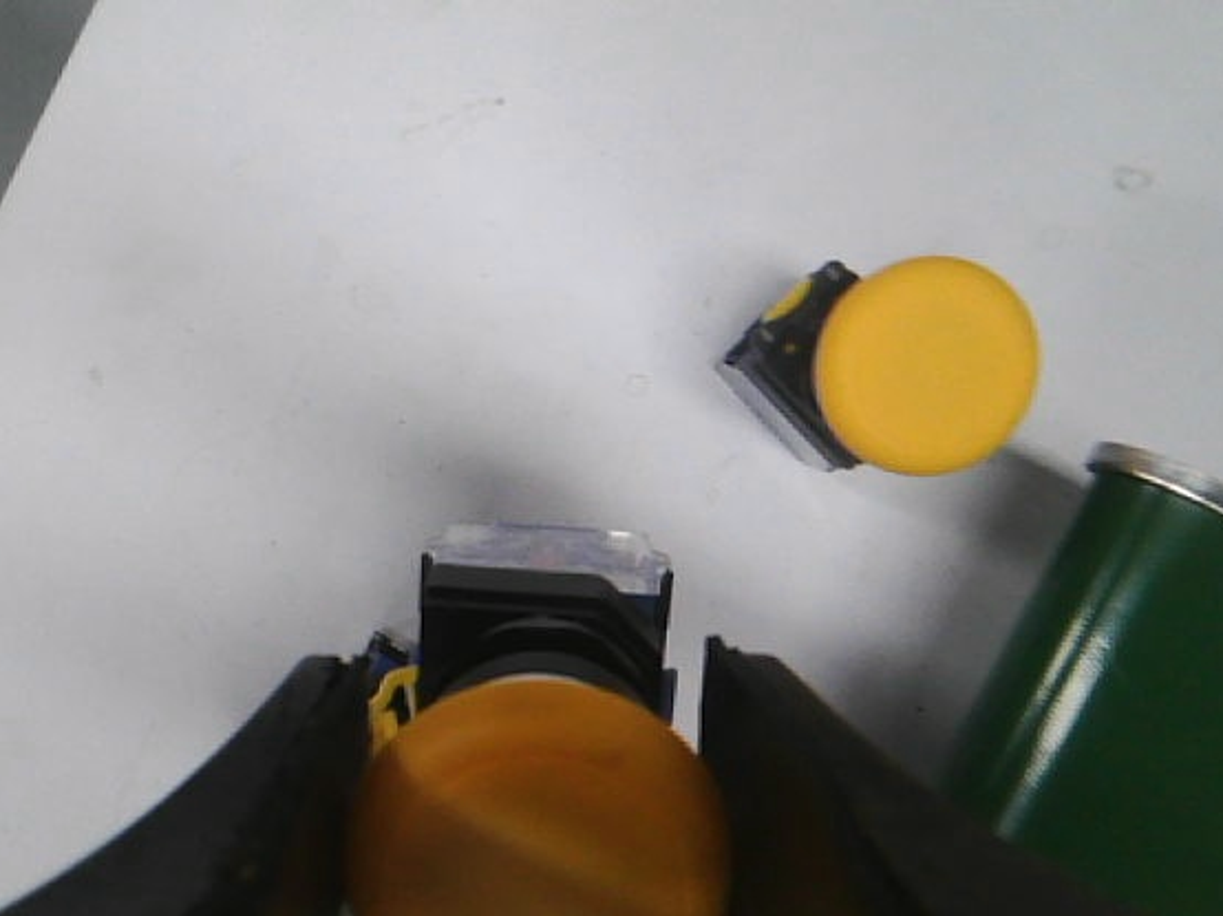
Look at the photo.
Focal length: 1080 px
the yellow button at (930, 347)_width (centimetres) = 3.8
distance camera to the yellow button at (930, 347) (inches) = 7.3
